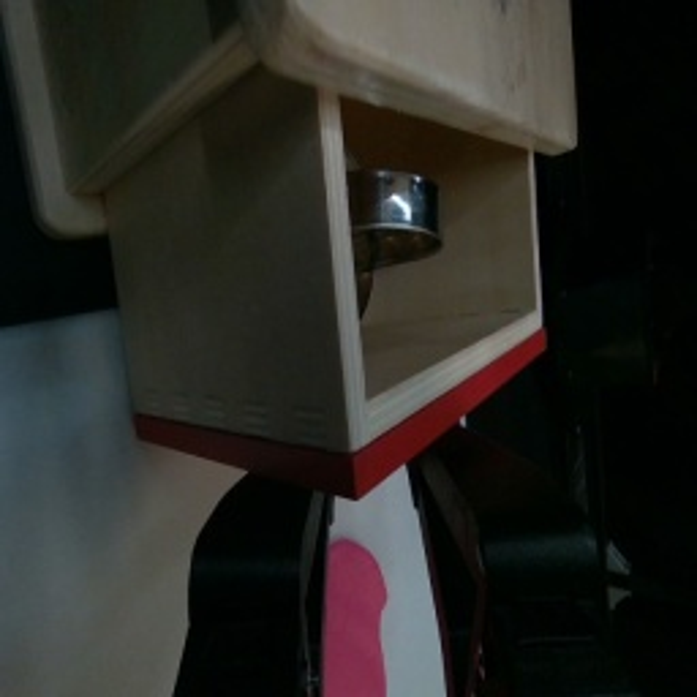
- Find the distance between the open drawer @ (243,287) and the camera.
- 94 millimetres
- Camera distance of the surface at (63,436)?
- 128 millimetres
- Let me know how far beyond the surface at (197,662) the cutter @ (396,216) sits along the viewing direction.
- 61 millimetres
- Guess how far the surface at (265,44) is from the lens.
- 58 millimetres
